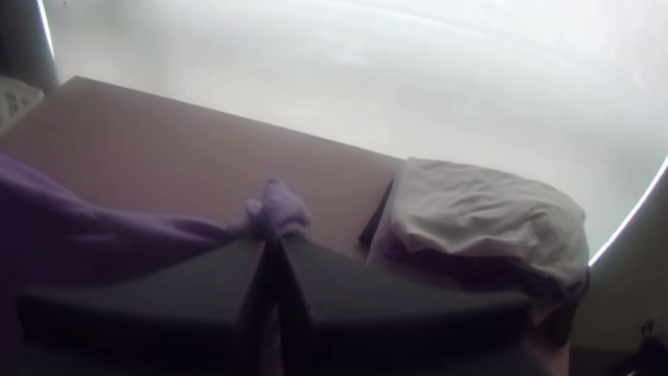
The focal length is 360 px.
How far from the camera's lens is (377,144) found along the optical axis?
785 millimetres

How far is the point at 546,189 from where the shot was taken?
0.451m

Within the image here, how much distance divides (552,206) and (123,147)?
0.720m

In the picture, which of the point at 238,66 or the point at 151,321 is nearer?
the point at 151,321

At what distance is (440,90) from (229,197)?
43.6cm

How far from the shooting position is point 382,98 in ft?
2.323

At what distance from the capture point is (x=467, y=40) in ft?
1.884

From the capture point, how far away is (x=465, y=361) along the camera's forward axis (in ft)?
0.137

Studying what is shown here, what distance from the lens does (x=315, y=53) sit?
2.251ft

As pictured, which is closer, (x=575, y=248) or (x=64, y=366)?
(x=64, y=366)

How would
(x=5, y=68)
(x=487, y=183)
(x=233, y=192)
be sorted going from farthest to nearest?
(x=5, y=68), (x=233, y=192), (x=487, y=183)

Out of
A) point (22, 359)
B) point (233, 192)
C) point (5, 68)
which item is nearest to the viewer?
point (22, 359)

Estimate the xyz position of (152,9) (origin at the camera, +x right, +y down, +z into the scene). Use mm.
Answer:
(-435, -433, 716)

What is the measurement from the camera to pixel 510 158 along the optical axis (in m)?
0.697

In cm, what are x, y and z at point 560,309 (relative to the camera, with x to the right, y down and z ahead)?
(30.9, 16.9, 39.2)

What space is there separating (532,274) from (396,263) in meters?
0.176

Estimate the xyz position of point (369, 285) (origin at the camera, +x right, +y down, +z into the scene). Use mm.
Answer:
(6, 16, 59)

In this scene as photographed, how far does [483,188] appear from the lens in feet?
1.474

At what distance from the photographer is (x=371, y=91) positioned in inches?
27.77

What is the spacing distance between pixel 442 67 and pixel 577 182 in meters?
0.412

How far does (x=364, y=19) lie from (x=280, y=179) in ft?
1.081

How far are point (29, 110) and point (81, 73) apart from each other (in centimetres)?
38.3

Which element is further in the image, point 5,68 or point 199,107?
point 5,68
